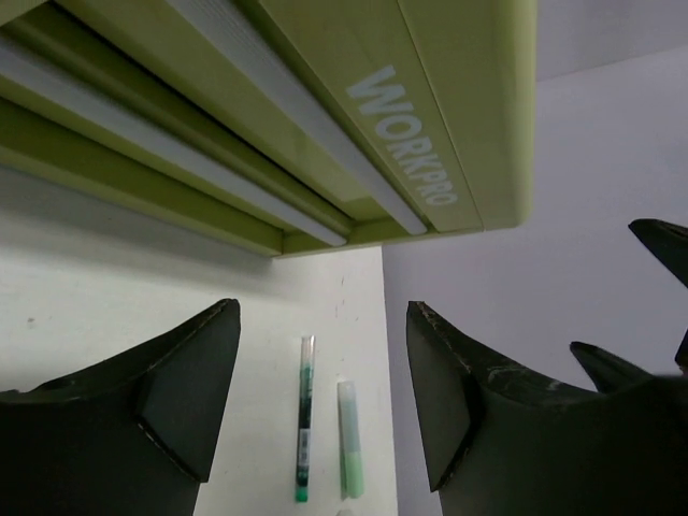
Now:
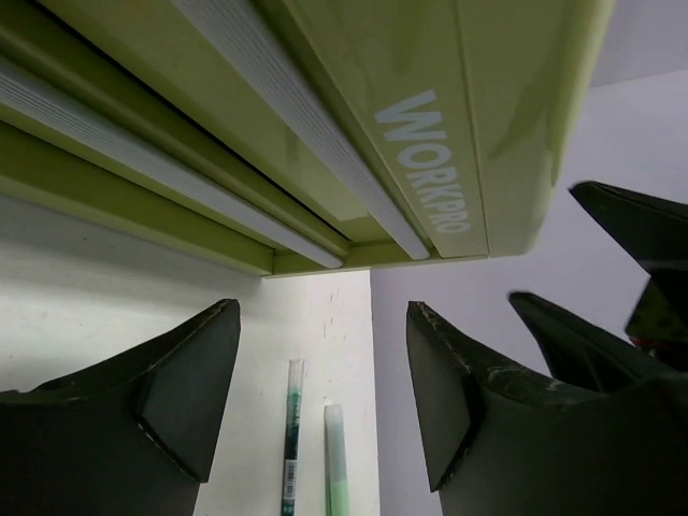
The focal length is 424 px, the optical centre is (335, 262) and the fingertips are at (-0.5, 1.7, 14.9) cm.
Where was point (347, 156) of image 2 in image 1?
[331, 131]
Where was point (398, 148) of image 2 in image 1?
[373, 121]
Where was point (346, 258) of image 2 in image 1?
[349, 236]
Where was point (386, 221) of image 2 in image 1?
[382, 199]
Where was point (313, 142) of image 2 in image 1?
[303, 122]
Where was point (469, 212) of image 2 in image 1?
[452, 182]
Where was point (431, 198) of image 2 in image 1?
[414, 169]
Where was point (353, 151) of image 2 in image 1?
[335, 125]
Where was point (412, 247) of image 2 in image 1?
[409, 223]
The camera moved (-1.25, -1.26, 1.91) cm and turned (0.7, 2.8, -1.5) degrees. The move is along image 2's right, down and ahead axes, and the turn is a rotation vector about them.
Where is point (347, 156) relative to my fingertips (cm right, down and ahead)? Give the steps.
In image 1: (331, 131)
Lens distortion: small
With the camera's turn undone = (331, 131) rotated by (-0.7, -2.8, 1.5) degrees = (314, 136)
Disparity in x = 314 - 347 = -33 px
Pixels from centre = 314 - 335 = -21 px
Depth = (focal length * move right - pixels from centre * move ahead) / disparity = (424 * (-1.25) - (-21) * 1.91) / (-33) = (-530 - (-40.11)) / (-33) = -489.89 / (-33) = 14.8 cm
Right of the camera = (x - centre x) * depth / focal length = (347 - 335) * 14.8 / 424 = 0.4 cm
Down from the camera = (y - centre y) * depth / focal length = (156 - 262) * 14.8 / 424 = -3.7 cm
Offset = (right, down, depth) - fingertips = (0.4, -3.7, 14.8) - (-0.5, 1.7, 14.9) = (0.9, -5.4, -0.1) cm
Is that point where the fingertips would close? no
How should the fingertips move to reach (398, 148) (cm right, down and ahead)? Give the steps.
In image 1: (373, 121)
Lens distortion: small
With the camera's turn undone = (373, 121) rotated by (-0.7, -2.8, 1.5) degrees = (356, 128)
Disparity in x = 356 - 398 = -42 px
Pixels from centre = 356 - 335 = 21 px
Depth = (focal length * move right - pixels from centre * move ahead) / disparity = (424 * (-1.25) - 21 * 1.91) / (-42) = (-530 - 40.11) / (-42) = -570.11 / (-42) = 13.6 cm
Right of the camera = (x - centre x) * depth / focal length = (398 - 335) * 13.6 / 424 = 2.0 cm
Down from the camera = (y - centre y) * depth / focal length = (148 - 262) * 13.6 / 424 = -3.7 cm
Offset = (right, down, depth) - fingertips = (2.0, -3.7, 13.6) - (-0.5, 1.7, 14.9) = (2.5, -5.4, -1.3) cm
Is that point where the fingertips would close? no
